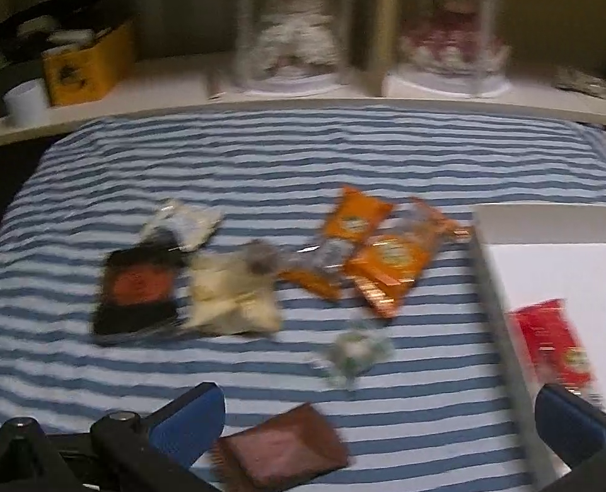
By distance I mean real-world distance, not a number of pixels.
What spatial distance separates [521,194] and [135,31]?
0.763 metres

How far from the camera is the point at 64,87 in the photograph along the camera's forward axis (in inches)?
26.01

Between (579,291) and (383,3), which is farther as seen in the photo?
(383,3)

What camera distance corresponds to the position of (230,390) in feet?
1.071

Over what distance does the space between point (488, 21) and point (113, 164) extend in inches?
20.45

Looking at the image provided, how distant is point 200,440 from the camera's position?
0.398 ft

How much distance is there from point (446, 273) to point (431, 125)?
257 millimetres

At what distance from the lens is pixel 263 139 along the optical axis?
556 millimetres

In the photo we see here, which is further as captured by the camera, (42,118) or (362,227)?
(42,118)

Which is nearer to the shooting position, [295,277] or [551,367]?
[551,367]

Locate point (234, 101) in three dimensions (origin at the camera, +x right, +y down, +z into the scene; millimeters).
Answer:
(-98, -199, 628)

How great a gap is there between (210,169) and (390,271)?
244 millimetres

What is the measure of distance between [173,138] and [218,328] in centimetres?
30.2

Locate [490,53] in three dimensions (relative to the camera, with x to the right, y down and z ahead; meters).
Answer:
(0.262, -0.288, 0.608)

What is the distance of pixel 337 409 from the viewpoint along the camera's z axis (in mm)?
324

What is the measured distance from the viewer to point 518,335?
31.6cm

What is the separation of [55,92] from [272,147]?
1.366 ft

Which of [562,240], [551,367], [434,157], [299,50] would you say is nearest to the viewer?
[551,367]

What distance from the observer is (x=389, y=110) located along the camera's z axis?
61.6 centimetres

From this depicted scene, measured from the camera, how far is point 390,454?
29.8cm

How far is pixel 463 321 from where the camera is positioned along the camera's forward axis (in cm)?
37.7

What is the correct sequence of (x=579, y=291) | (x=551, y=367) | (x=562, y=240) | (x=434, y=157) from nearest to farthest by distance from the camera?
(x=551, y=367), (x=579, y=291), (x=562, y=240), (x=434, y=157)

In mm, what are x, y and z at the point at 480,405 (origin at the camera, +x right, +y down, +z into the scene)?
(132, 120, 322)
